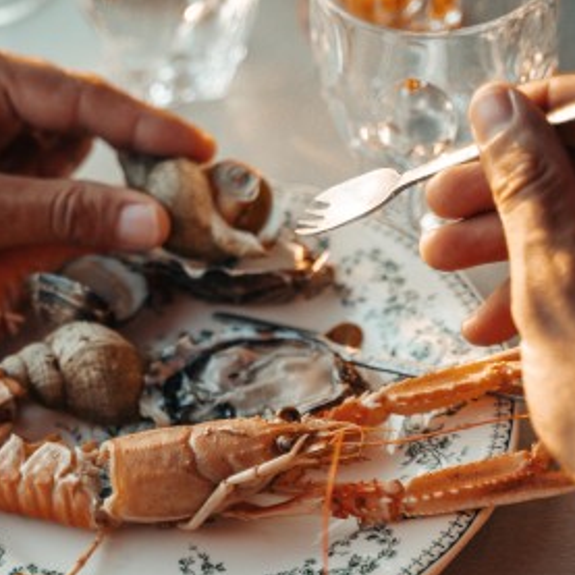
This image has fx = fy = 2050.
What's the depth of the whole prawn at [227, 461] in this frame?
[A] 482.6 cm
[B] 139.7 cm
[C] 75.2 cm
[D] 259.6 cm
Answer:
C
